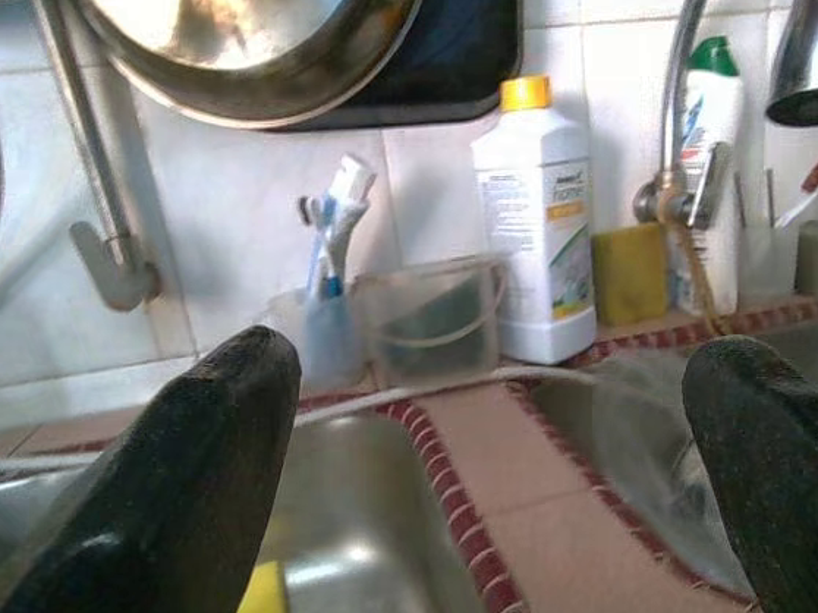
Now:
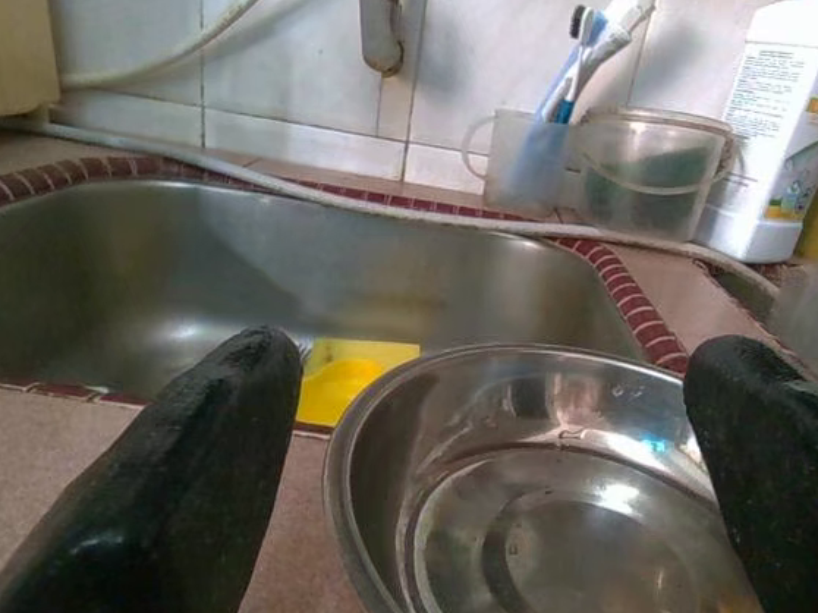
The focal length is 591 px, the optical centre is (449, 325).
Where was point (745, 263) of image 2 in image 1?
[556, 364]
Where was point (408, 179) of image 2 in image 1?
hidden
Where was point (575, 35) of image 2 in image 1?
[309, 223]
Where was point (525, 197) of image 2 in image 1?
[327, 374]
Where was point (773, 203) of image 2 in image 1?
[556, 304]
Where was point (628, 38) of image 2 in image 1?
[364, 206]
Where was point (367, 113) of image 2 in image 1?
[143, 340]
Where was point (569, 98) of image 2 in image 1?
[332, 274]
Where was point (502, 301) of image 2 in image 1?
[341, 486]
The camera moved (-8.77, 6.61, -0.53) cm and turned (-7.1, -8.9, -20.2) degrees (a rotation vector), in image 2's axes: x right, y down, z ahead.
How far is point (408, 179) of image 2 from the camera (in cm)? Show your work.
Same point in image 1: hidden, so can't triangulate
Depth: about 56.5 cm
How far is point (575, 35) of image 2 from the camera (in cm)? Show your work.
Same point in image 1: (309, 223)
Lens distortion: small
Corrected for the turn = (309, 223) rotated by (7.1, 8.9, 20.2) degrees = (455, 122)
Parallax in x = 455 - 575 = -120 px
Pixels from centre = 455 - 449 = 6 px
Depth = (focal length * move right - pixels from centre * move ahead) / parallax = (591 * (-8.77) - 6 * (-0.53)) / (-120) = (-5183.07 - (-3.18)) / (-120) = -5179.89 / (-120) = 43.2 cm
